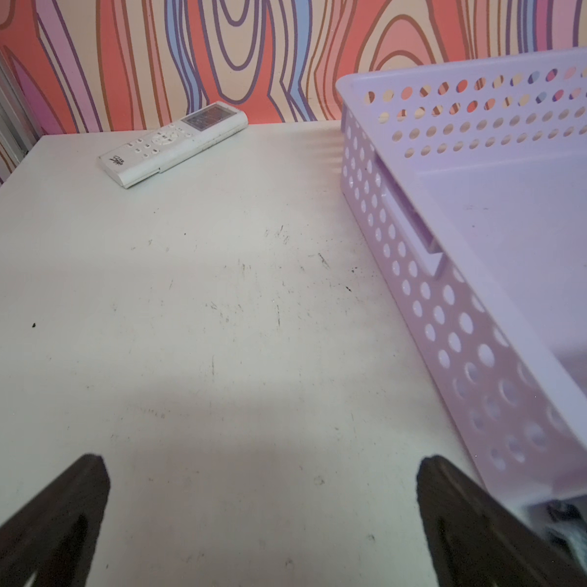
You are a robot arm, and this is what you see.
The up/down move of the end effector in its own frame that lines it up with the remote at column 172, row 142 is 62 millimeters up.
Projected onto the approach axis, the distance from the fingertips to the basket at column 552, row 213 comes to 193 millimeters.
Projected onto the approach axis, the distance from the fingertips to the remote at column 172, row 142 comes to 299 millimeters.
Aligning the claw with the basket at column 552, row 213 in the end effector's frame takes 231 millimeters to the right and 22 millimeters up.
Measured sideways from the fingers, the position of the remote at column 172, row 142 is 87 millimeters to the left.
